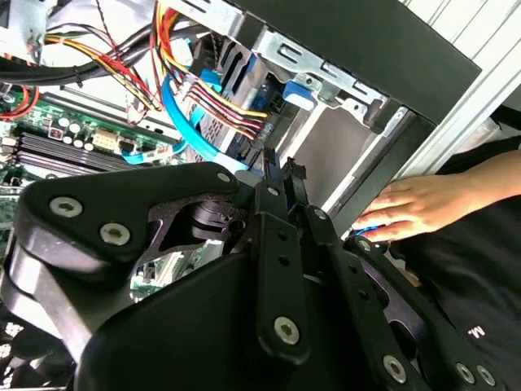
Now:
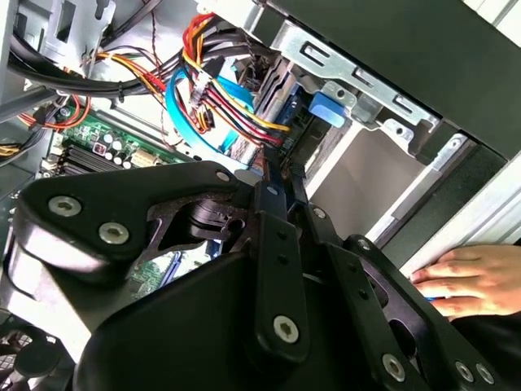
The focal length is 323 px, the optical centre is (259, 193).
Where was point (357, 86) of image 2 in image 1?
[324, 77]
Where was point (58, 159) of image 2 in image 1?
[12, 149]
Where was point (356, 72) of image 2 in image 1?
[323, 66]
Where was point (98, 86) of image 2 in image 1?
[53, 74]
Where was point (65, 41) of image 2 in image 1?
[5, 26]
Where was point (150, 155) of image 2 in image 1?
[111, 134]
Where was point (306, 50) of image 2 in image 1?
[282, 51]
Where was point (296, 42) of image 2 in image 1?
[274, 45]
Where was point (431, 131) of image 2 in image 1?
[382, 107]
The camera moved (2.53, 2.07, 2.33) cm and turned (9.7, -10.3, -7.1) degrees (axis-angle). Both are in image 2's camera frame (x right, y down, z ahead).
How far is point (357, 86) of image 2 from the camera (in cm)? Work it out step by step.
Match in image 1: (324, 77)
Lens distortion: small
Without the rotation = (324, 77) rotated by (-9.7, 10.3, 7.1) degrees = (394, 143)
Parallax in y = 143 - 86 = 57 px
Pixels from centre = 143 - 193 = -50 px
Depth = (focal length · move down - pixels from centre · move ahead) / parallax = (323 · 2.07 - (-50) · 2.33) / 57 = (668.61 - (-116.5)) / 57 = 785.11 / 57 = 13.8 cm
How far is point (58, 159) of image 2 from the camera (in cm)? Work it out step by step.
Match in image 1: (12, 149)
Lens distortion: small
Without the rotation = (12, 149) rotated by (-9.7, 10.3, 7.1) degrees = (99, 182)
Parallax in x = 99 - 58 = 41 px
Pixels from centre = 99 - 259 = -160 px
Depth = (focal length · move right - pixels from centre · move ahead) / parallax = (323 · 2.53 - (-160) · 2.33) / 41 = (817.19 - (-372.8)) / 41 = 1189.99 / 41 = 29.0 cm
